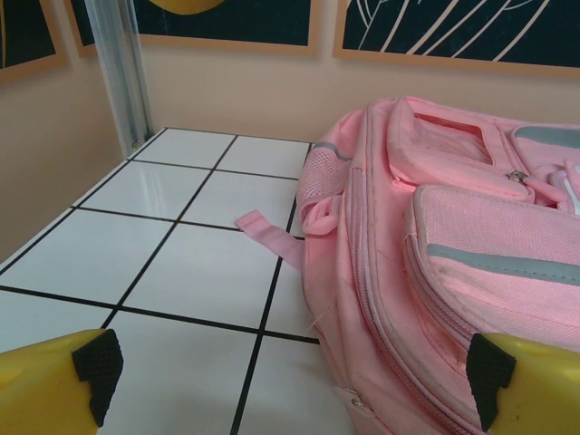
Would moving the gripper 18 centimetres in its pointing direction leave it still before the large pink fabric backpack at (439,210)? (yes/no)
No.
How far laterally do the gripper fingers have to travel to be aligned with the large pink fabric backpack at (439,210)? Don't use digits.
Nine centimetres to the right.
